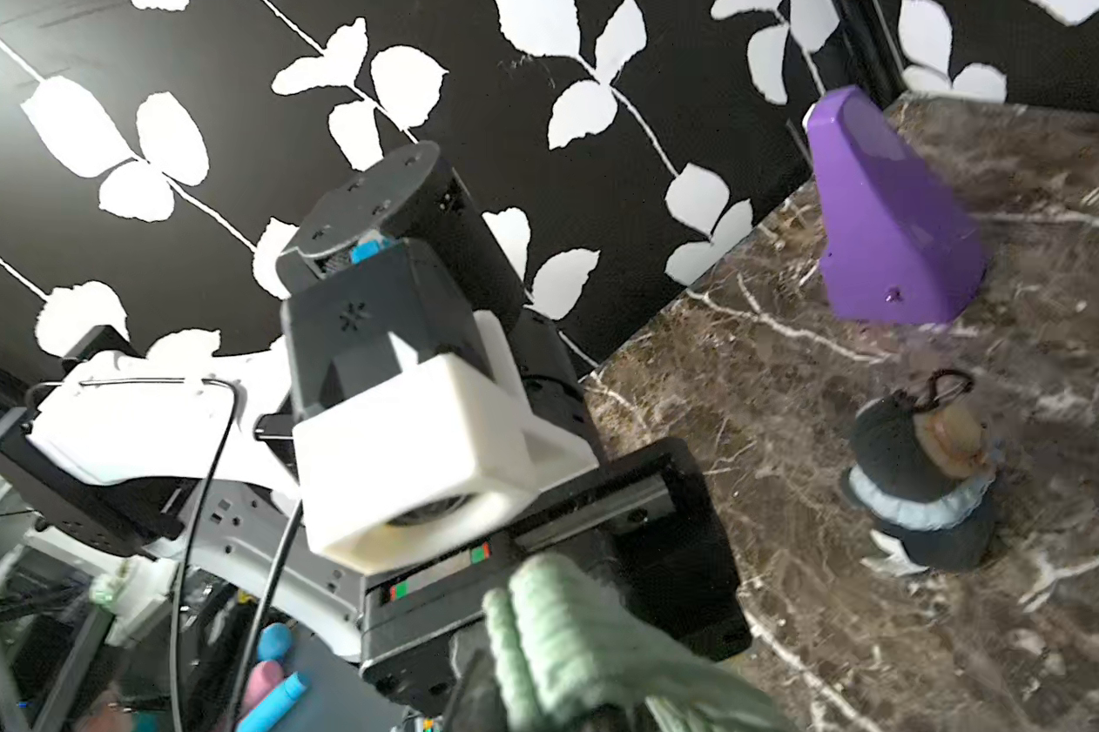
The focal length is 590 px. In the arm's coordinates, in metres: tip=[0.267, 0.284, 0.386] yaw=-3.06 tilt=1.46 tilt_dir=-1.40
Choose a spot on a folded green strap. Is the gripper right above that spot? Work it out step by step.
Folded green strap: at (568, 648)
Going straight down, the gripper lands: below the picture
Offset right in the picture ≈ 0.013 m
Offset up in the picture ≈ -0.005 m (measured in the arm's xy plane; from this camera angle, the point appears above the landing spot)
Picture right, in the arm's axes = (cos(yaw), sin(yaw)) = (cos(-3.06), sin(-3.06)) = (-0.997, -0.082)
Picture up, in the arm's axes = (-sin(yaw), cos(yaw)) = (0.082, -0.997)
Move = offset right × picture right + offset up × picture up = 0.013 × (-0.997, -0.082) + (-0.005) × (0.082, -0.997) = (-0.013, 0.004) m
New position = tip + move = (0.267, 0.284) + (-0.013, 0.004) = (0.254, 0.288) m
Distance to move = √((-0.013)² + 0.004²) = 0.014 m
Lined up (within 0.02 m)? 0.014 < 0.02, so yes
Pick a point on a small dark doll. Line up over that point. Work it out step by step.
Small dark doll: at (920, 484)
Going straight down, the gripper lands: below the picture
Offset right in the picture ≈ 0.082 m
Offset up in the picture ≈ 0.197 m
Picture right, in the arm's axes = (cos(yaw), sin(yaw)) = (cos(-3.06), sin(-3.06)) = (-0.997, -0.082)
Picture up, in the arm's axes = (-sin(yaw), cos(yaw)) = (0.082, -0.997)
Move = offset right × picture right + offset up × picture up = 0.082 × (-0.997, -0.082) + 0.197 × (0.082, -0.997) = (-0.066, -0.203) m
New position = tip + move = (0.267, 0.284) + (-0.066, -0.203) = (0.201, 0.081) m
Distance to move = √((-0.066)² + (-0.203)²) = 0.213 m
Already lined up (within 0.02 m)? 0.213 ≥ 0.02, so no
